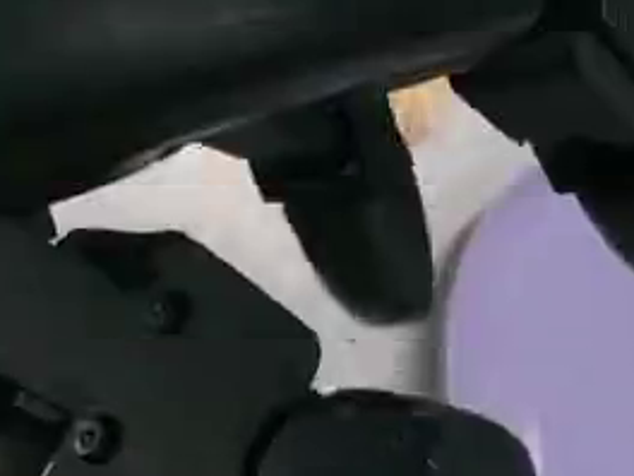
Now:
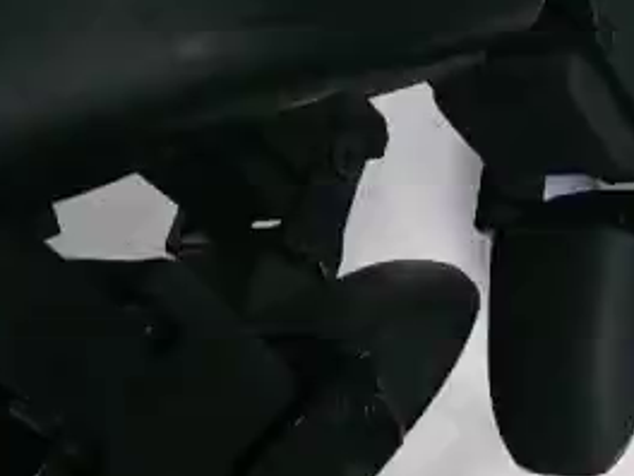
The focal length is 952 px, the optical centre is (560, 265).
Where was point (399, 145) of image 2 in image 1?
hidden
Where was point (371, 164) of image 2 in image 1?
out of view
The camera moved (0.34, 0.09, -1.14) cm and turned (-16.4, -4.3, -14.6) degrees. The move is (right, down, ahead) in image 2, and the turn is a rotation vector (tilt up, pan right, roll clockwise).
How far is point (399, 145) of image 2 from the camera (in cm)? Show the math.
Same point in image 1: hidden, so can't triangulate
Depth by eye ≈ 30.4 cm
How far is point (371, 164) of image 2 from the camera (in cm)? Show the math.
Same point in image 1: out of view, so can't triangulate
Depth by eye ≈ 29.8 cm
